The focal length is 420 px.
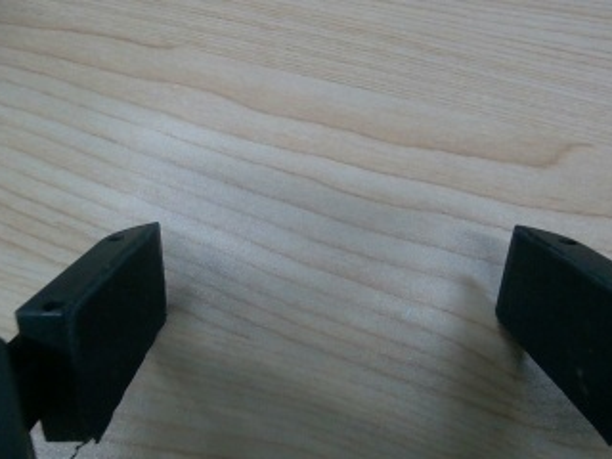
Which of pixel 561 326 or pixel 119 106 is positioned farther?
pixel 119 106

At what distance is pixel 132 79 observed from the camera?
0.135 metres

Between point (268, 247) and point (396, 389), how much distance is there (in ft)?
0.150

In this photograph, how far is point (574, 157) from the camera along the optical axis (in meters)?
0.125

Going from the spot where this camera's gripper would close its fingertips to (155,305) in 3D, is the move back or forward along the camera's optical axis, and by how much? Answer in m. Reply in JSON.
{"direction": "back", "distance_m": 0.026}

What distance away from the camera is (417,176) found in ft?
0.394

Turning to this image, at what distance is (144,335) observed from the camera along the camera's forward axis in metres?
0.079

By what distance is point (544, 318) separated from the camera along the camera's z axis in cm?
7.8

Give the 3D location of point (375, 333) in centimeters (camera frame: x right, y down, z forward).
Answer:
(1.6, 2.5, 9.9)

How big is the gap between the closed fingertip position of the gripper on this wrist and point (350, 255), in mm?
8

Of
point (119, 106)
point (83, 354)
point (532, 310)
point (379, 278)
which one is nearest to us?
point (83, 354)

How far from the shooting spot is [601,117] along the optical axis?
0.434 ft

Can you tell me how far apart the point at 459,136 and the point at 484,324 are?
0.188ft

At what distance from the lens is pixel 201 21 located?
0.489ft

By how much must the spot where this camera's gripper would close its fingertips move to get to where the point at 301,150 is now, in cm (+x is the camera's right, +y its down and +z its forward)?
(-0.6, -3.0, 1.1)

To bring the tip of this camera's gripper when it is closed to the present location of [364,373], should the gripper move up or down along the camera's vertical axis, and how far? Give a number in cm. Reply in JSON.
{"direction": "down", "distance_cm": 2.6}

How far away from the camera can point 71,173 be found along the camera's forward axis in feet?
0.386

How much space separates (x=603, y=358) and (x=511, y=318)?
2.8 cm

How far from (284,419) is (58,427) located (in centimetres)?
4.5

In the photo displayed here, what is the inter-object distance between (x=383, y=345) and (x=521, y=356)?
32 mm

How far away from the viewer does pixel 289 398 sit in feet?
0.301

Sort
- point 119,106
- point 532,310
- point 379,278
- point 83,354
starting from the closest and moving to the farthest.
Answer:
point 83,354
point 532,310
point 379,278
point 119,106

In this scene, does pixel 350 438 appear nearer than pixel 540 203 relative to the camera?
Yes

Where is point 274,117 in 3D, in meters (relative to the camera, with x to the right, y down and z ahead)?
(-0.010, -0.035, 0.129)

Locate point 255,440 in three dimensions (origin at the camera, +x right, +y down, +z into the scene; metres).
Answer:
(-0.011, 0.045, 0.088)

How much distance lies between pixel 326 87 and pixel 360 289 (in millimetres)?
69
